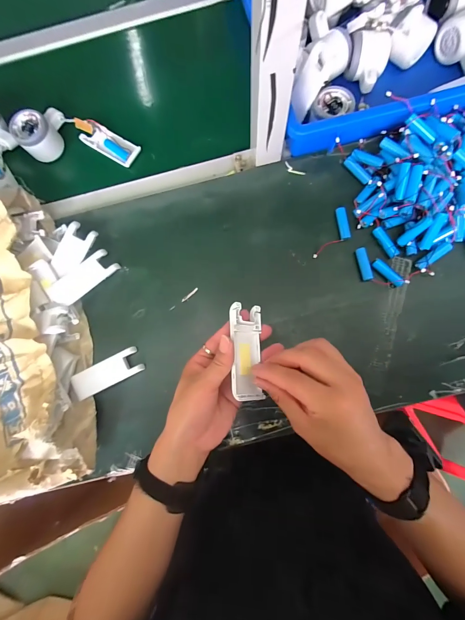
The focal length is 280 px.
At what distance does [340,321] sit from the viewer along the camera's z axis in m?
0.414

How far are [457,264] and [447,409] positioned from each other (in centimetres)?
70.1

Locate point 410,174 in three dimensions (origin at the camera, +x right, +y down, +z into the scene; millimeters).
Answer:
(246, -187, 387)

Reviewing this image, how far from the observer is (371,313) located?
0.415 meters

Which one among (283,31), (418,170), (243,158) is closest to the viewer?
(283,31)

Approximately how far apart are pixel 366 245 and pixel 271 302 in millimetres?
170

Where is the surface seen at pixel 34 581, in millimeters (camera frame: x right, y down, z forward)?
(-833, 1144, 1179)

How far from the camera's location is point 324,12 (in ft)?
1.332

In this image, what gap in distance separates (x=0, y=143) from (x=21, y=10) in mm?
694

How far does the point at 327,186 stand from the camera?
0.445 m

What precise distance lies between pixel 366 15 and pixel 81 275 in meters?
0.570

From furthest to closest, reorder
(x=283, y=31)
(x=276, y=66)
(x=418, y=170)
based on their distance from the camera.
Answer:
(x=418, y=170) → (x=276, y=66) → (x=283, y=31)

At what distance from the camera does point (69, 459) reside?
351 mm

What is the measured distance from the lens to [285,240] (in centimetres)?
43.5

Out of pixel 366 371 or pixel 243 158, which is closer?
pixel 366 371

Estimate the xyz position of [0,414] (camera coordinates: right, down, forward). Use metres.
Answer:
(-0.329, 0.149, 0.396)

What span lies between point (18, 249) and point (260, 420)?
45.7 centimetres

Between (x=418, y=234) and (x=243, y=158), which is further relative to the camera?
(x=243, y=158)

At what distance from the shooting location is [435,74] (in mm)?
457

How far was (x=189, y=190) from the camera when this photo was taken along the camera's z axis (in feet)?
1.489

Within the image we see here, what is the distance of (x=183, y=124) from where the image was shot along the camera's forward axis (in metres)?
0.471

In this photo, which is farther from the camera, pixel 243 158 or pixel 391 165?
pixel 243 158

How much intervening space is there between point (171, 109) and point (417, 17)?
0.380 m
